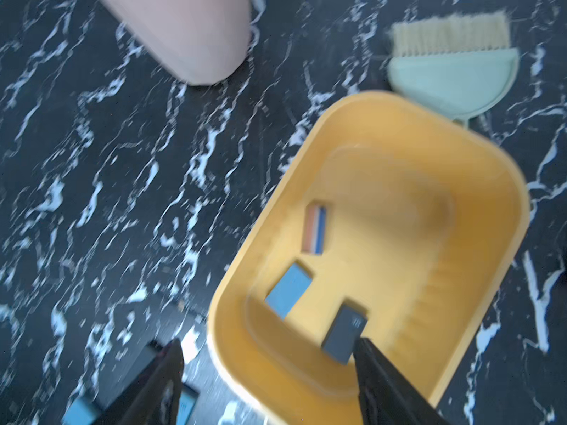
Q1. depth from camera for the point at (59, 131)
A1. 285 millimeters

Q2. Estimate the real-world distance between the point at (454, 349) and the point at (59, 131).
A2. 455 millimeters

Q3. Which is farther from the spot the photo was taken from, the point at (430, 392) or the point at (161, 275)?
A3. the point at (161, 275)

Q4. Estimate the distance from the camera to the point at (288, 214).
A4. 242 millimeters

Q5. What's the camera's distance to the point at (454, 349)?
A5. 170 millimeters

